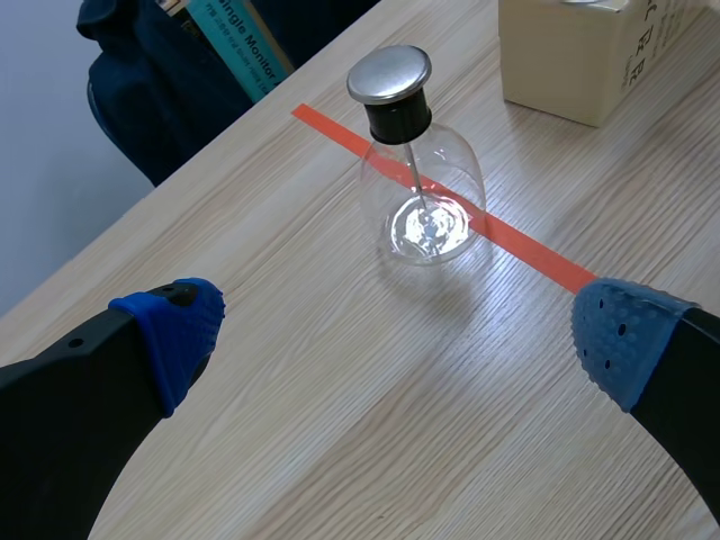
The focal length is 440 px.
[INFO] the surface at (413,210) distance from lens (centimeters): 32
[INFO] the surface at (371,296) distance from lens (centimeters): 36
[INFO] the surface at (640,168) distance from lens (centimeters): 34
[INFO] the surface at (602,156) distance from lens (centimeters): 35
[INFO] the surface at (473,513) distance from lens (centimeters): 26
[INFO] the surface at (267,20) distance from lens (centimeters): 55
